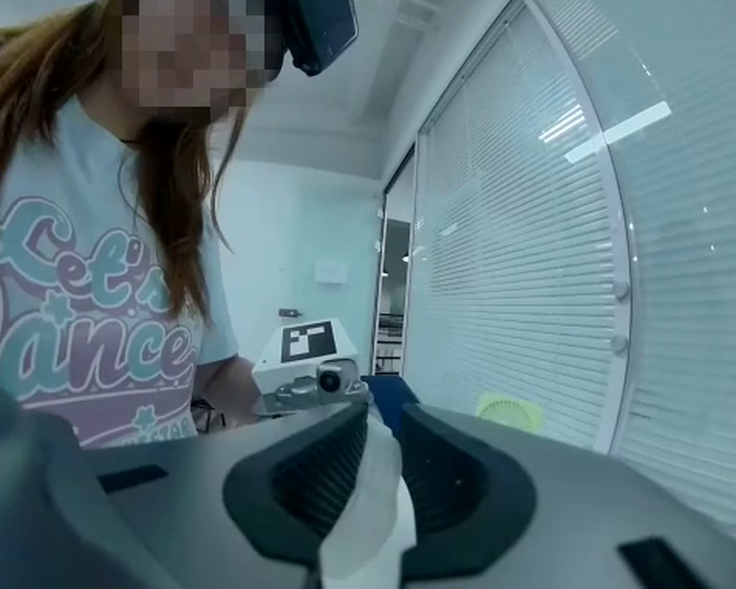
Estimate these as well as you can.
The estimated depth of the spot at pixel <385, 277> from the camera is 225 cm.
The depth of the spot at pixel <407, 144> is 158 cm.
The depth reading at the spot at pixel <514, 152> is 60 cm.
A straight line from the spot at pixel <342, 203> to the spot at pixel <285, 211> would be 57 cm long.
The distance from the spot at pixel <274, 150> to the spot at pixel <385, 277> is 179 cm.
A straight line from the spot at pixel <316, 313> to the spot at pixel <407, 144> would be 164 cm long.
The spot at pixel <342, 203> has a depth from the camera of 226 cm.
